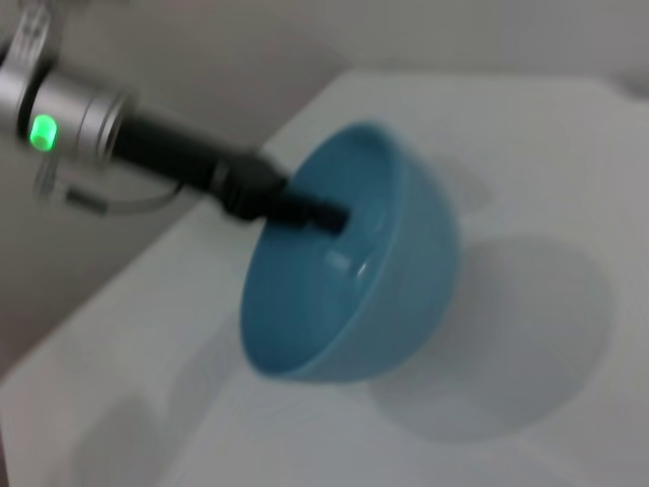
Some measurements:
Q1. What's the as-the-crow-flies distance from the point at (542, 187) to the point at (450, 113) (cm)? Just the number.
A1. 17.0

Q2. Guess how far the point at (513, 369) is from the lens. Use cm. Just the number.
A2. 35.0

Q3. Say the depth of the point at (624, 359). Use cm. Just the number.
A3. 32.1

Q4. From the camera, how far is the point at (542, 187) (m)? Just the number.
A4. 0.448

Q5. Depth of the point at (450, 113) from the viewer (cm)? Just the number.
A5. 59.0

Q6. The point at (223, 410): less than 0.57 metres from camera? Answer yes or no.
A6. Yes

